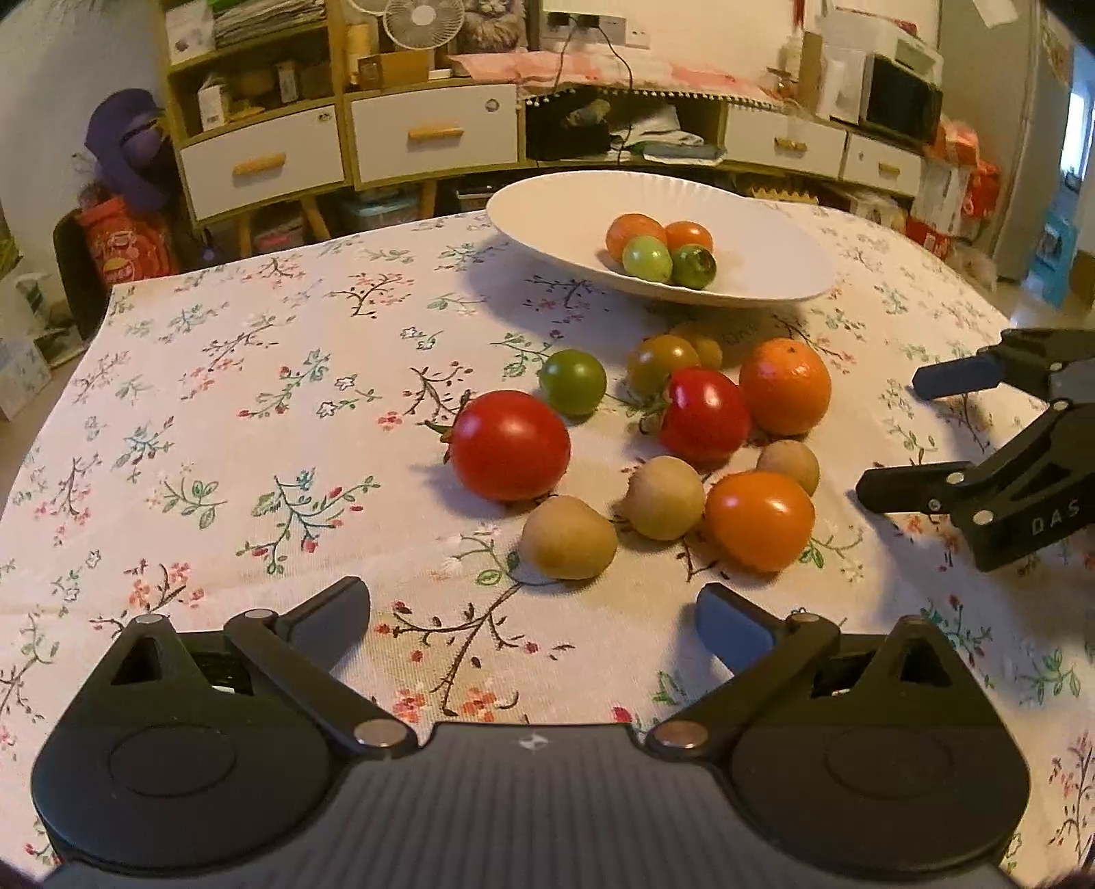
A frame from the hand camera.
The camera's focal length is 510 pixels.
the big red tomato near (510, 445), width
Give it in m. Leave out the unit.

0.040

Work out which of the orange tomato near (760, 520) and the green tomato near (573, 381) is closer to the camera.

orange tomato

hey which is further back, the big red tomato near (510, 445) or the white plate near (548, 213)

white plate

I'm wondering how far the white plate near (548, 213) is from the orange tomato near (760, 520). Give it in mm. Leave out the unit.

245

